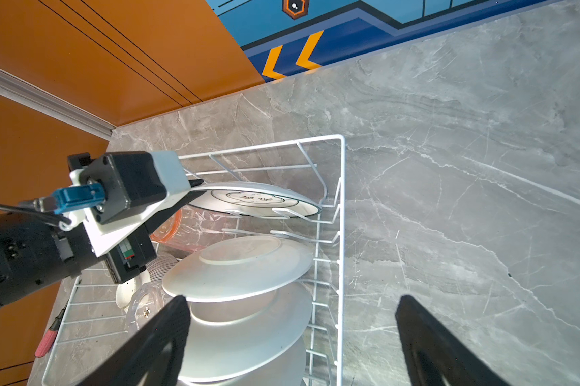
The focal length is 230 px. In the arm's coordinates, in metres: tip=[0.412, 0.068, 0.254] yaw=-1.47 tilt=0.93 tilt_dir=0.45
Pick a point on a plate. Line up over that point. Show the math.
Plate: pixel (246, 266)
Where the gripper would land: (370, 284)
Gap right in the image: about -0.106 m
Gap up in the image: about 0.020 m
Image right, in the arm's axes = (cos(yaw), sin(yaw)) = (cos(-1.47), sin(-1.47)) = (0.101, -0.995)
Image up, in the arm's axes = (-sin(yaw), cos(yaw)) = (0.995, 0.101)
Move = gap right * image right + gap up * image up = -0.106 * (0.101, -0.995) + 0.020 * (0.995, 0.101) = (0.009, 0.107) m
Target = tip + move = (0.412, 0.068) + (0.009, 0.107) = (0.421, 0.175) m
Length of the move = sqrt(0.009^2 + 0.107^2) = 0.107 m
Lined up before the move (within 0.02 m)? 0.107 >= 0.02, so no
